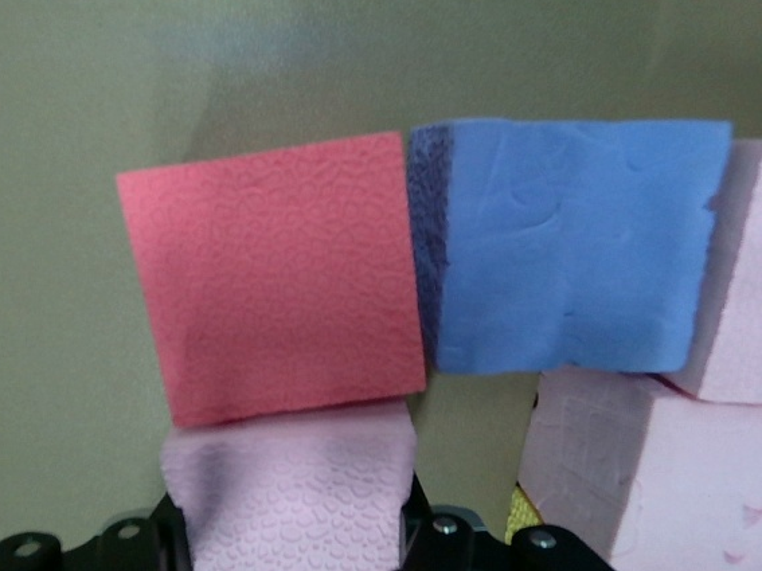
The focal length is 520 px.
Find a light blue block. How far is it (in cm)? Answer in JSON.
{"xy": [563, 231], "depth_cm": 11.4}
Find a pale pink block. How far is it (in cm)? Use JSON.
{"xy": [292, 500], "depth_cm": 11.9}
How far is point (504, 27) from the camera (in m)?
0.158
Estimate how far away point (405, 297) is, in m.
0.113
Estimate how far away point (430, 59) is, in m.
0.160
